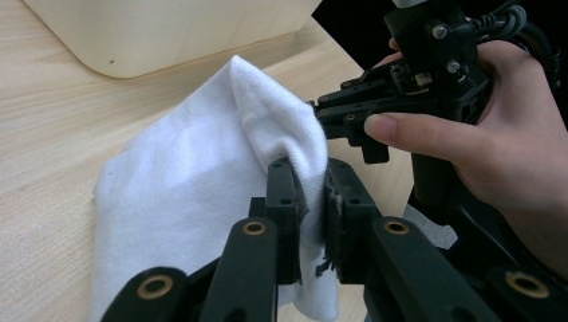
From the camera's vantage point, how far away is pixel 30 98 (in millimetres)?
159

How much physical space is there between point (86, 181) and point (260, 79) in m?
0.11

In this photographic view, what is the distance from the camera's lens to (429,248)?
0.06 meters

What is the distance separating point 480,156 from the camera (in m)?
0.15

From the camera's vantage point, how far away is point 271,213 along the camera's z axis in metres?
0.08

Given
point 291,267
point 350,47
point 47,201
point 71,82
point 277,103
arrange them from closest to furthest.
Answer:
point 291,267 → point 277,103 → point 47,201 → point 71,82 → point 350,47

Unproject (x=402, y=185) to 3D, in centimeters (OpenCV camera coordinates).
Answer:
(13.0, 2.7, 31.9)

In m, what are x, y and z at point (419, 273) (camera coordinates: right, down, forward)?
(0.026, 0.021, 0.055)

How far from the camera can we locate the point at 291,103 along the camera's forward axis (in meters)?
0.12

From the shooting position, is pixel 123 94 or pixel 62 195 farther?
pixel 123 94

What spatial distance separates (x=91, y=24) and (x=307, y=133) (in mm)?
142

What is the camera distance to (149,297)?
2.07 inches

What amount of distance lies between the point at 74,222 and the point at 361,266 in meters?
0.14

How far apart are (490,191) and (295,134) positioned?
0.411 feet

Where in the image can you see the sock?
[202,176]

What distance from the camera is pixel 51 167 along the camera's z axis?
0.483 feet

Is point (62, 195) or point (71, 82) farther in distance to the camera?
point (71, 82)

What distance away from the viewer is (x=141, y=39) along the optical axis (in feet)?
0.56
